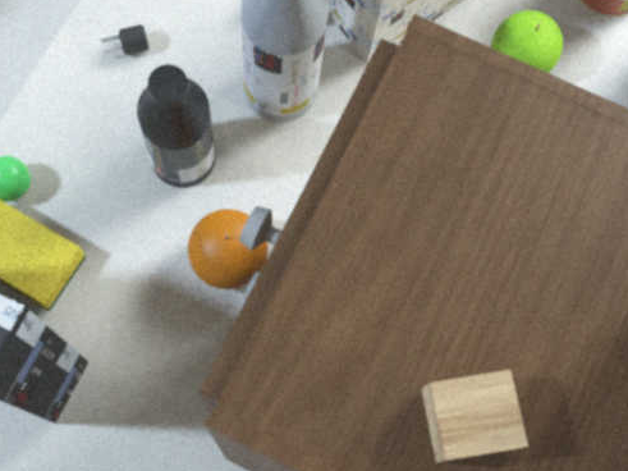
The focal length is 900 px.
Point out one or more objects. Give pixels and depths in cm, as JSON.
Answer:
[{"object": "block", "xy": [473, 416], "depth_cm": 41.6}, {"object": "charger", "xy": [128, 40], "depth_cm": 81.5}]

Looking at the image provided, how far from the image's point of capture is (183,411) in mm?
743

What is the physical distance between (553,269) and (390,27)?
1.317 ft

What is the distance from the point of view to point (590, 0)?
34.05 inches

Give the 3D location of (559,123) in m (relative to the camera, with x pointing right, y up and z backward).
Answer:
(0.129, 0.059, -0.487)

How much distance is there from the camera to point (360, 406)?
0.437 meters

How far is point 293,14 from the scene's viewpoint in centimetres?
67.1

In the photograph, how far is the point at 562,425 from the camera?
440mm

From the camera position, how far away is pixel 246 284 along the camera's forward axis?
0.749 meters

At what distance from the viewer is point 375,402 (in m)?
0.438

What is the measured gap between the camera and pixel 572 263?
0.465 m

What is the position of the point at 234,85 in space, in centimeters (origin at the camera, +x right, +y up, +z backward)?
(-7.3, 13.8, -83.3)
